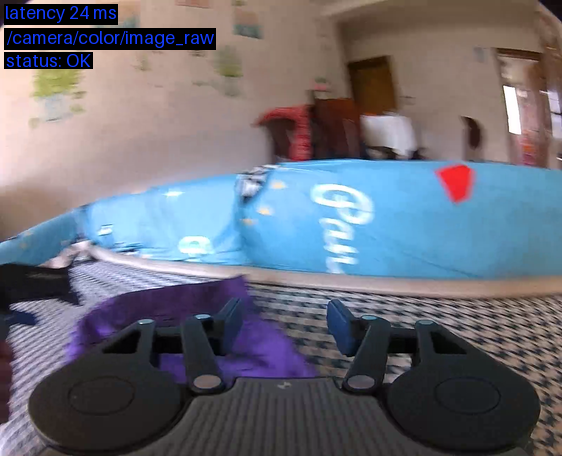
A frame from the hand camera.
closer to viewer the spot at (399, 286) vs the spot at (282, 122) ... spot at (399, 286)
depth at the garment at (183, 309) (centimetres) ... 29.9
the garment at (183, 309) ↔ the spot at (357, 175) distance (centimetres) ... 30.1
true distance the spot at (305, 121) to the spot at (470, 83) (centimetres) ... 310.7
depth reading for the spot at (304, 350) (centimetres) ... 26.3
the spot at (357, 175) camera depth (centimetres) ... 36.5
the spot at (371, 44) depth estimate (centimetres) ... 308.0
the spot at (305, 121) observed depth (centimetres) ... 141.1
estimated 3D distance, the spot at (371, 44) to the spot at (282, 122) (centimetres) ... 317.5
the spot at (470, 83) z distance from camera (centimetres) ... 242.6
